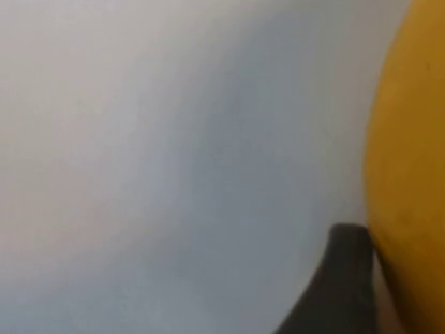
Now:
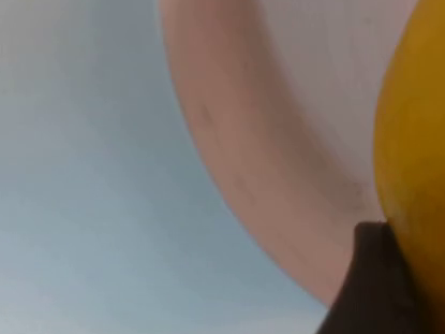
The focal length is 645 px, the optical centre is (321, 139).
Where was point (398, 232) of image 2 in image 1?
on the gripper
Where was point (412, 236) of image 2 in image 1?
on the gripper
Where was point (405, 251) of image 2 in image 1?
on the gripper
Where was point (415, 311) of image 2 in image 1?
on the gripper
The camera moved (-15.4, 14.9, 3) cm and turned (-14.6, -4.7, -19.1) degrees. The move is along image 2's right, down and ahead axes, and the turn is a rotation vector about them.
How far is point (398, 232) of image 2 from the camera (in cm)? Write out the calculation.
In image 1: it moves with the camera, so can't triangulate
Estimated depth ≈ 10.3 cm
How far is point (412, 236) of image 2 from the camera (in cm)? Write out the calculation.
In image 1: it moves with the camera, so can't triangulate
Estimated depth ≈ 9.7 cm
